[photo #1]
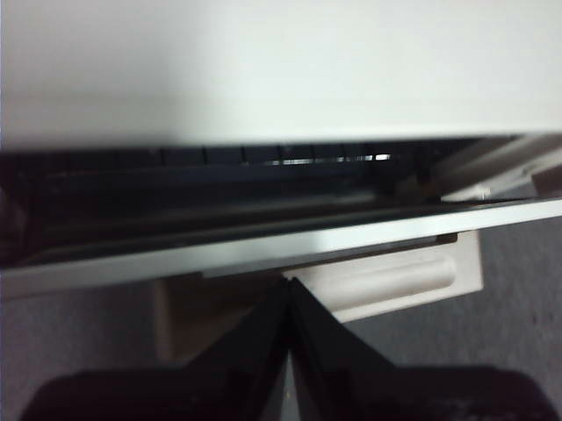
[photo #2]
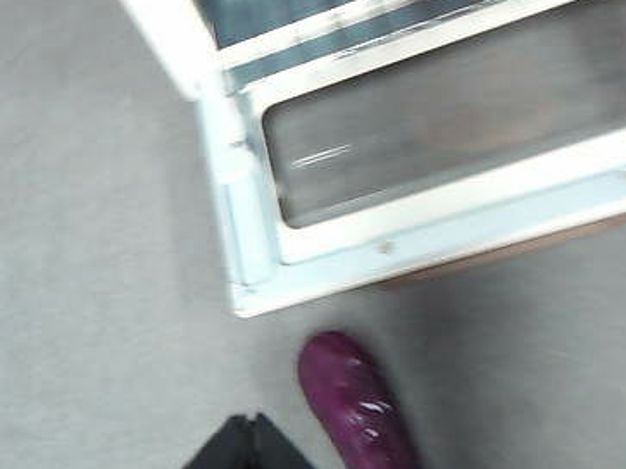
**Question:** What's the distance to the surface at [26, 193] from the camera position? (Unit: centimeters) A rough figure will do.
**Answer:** roughly 54 centimeters

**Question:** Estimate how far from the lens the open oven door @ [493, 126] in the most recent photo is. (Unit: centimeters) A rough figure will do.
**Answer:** roughly 48 centimeters

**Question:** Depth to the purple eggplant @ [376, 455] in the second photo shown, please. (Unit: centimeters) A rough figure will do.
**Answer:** roughly 37 centimeters

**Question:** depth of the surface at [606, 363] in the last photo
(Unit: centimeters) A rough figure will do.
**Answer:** roughly 41 centimeters

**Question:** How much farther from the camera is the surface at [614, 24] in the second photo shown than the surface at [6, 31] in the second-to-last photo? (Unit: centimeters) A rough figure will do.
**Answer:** 38 centimeters

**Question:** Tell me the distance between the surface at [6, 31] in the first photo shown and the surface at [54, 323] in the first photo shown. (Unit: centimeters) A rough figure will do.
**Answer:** roughly 22 centimeters

